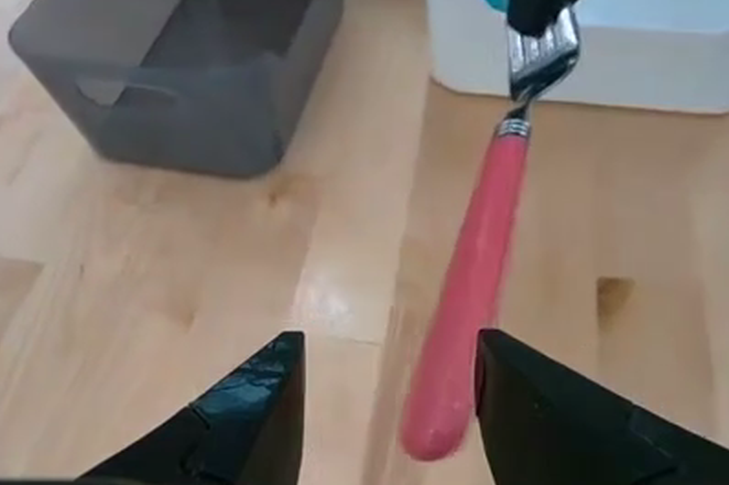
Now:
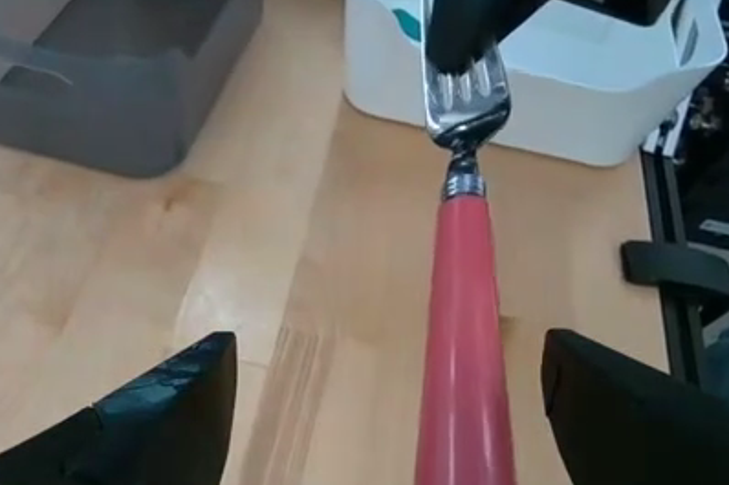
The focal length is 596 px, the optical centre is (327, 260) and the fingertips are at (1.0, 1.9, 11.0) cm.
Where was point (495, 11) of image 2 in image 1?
out of view
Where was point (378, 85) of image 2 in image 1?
[465, 61]
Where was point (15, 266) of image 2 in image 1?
[142, 270]
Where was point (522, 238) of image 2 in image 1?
[634, 198]
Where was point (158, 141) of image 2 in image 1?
[257, 142]
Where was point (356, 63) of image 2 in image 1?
[441, 42]
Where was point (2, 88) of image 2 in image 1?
[117, 110]
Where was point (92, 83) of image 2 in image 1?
[195, 94]
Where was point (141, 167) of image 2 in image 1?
[245, 168]
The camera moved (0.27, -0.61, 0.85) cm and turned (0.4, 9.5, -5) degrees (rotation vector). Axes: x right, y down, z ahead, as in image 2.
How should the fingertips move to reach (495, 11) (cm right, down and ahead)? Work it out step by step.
In image 1: out of view, so can't triangulate
Estimated depth: about 19.1 cm
Right of the camera = (x - centre x) * depth / focal length = (495 - 327) * 19.1 / 596 = 5.4 cm
Down from the camera = (y - centre y) * depth / focal length = (11 - 260) * 19.1 / 596 = -8.0 cm
From the fingertips = (right, down, depth) - fingertips = (5.4, -8.0, 19.1) - (1.0, 1.9, 11.0) = (4.4, -9.9, 8.1) cm
Between the fingers? no
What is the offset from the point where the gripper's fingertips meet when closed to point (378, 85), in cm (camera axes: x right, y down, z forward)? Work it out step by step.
In image 1: (465, 61)
Lens distortion: small
Corrected for the turn = (465, 61) rotated by (-0.4, -9.5, 5) degrees = (380, 79)
Parallax in y = 79 - 85 = -6 px, too small to triangulate
Estimated depth: about 33.7 cm
Right of the camera = (x - centre x) * depth / focal length = (378 - 327) * 33.7 / 596 = 2.9 cm
Down from the camera = (y - centre y) * depth / focal length = (85 - 260) * 33.7 / 596 = -9.9 cm
From the fingertips = (right, down, depth) - fingertips = (2.9, -9.9, 33.7) - (1.0, 1.9, 11.0) = (1.9, -11.8, 22.7) cm
Between the fingers? no
